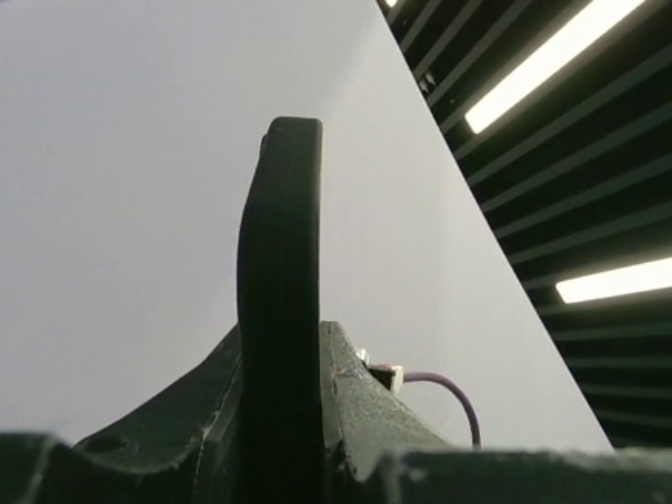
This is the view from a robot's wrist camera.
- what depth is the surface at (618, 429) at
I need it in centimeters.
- 304.7 cm.
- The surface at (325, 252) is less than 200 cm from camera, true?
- Yes.
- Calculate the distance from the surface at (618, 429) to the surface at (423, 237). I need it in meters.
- 2.615 m.
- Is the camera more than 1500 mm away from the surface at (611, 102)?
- Yes.
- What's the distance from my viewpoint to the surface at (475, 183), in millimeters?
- 3026 mm.
